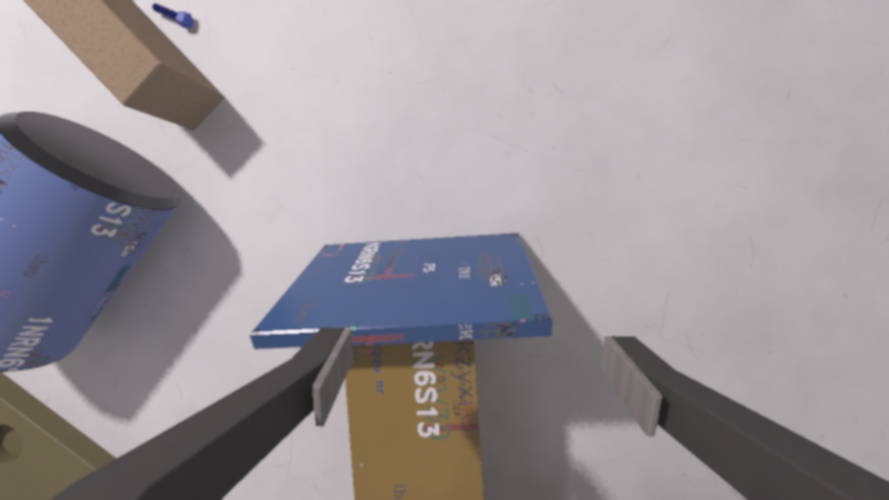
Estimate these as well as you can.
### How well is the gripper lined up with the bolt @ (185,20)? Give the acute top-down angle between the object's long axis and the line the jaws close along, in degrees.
22°

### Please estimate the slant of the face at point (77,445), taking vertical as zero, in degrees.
1°

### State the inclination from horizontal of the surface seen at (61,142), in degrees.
90°

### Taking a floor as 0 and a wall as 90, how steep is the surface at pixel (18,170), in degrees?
7°

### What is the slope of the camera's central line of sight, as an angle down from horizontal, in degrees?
85°

